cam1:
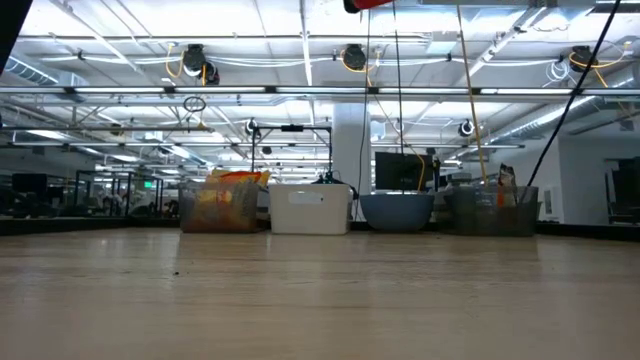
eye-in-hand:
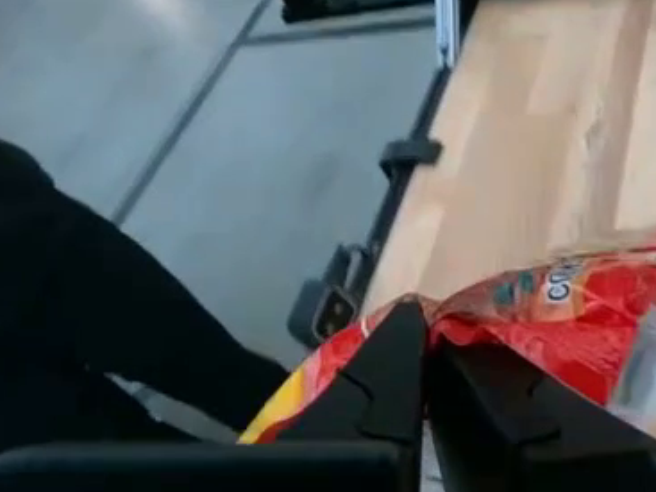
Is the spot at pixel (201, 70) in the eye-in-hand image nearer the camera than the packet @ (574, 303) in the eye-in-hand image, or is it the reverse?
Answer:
The packet @ (574, 303) in the eye-in-hand image
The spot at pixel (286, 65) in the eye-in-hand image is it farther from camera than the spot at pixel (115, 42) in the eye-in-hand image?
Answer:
No
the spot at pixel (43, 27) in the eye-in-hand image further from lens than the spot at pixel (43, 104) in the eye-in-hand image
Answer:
Yes
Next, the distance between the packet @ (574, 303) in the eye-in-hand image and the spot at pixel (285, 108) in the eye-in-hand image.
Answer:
About 7.5 feet
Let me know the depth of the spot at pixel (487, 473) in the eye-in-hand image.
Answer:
About 0.2 feet
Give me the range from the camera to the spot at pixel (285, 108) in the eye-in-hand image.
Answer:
About 7.5 feet
